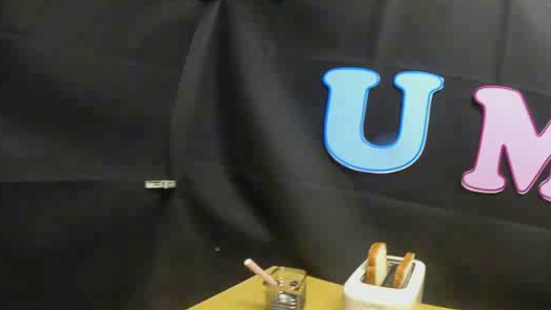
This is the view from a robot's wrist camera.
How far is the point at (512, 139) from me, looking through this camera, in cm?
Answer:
Roughly 70.5 centimetres.
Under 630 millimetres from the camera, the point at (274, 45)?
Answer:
No.
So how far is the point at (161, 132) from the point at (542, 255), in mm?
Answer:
Roughly 1227 millimetres.
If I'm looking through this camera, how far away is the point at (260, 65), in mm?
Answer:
Roughly 1055 millimetres.
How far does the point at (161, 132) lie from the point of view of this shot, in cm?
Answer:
Roughly 112.7 centimetres.
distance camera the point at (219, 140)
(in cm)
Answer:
Roughly 112.0 centimetres.
